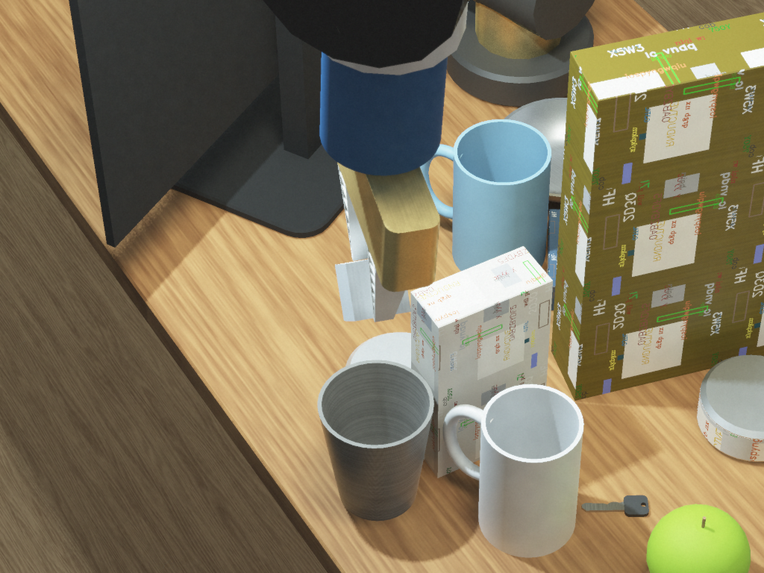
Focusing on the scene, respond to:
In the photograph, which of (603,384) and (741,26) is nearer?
(741,26)

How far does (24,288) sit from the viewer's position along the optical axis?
3028 mm

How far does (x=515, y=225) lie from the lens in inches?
65.67

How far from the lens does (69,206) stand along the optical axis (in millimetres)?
1811

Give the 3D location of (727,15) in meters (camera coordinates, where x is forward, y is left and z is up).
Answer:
(3.440, -0.572, 0.448)

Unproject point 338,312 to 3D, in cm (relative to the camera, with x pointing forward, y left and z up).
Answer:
(169.8, 3.6, -2.1)

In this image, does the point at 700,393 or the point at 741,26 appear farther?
the point at 700,393

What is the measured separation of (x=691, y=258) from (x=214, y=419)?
1.395m

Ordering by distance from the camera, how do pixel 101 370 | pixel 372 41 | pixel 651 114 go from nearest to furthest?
pixel 372 41 → pixel 651 114 → pixel 101 370

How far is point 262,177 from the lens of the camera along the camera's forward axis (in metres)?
1.797

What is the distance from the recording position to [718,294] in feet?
5.201

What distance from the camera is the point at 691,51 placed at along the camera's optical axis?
1438 mm

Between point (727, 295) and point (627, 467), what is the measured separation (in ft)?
0.498

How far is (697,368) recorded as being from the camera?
1.642m

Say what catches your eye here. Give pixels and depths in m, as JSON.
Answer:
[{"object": "key", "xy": [626, 506], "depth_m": 1.550}, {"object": "mug", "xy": [495, 205], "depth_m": 1.651}]

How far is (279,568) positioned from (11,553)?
0.349 metres

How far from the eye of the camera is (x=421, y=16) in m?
0.962

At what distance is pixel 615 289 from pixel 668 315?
6.3 centimetres
